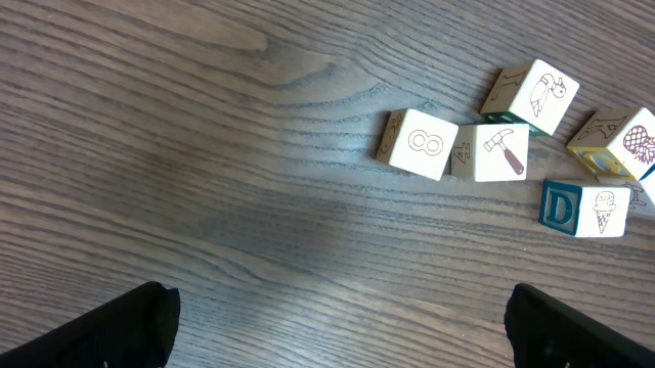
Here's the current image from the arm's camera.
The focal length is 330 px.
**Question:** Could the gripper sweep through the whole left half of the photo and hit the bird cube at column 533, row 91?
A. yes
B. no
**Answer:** B. no

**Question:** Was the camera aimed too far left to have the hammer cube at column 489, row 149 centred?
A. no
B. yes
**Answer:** B. yes

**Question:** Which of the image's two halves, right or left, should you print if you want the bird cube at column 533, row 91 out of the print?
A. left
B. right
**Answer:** A. left

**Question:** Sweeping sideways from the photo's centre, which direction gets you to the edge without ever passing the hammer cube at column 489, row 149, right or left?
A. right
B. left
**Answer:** B. left

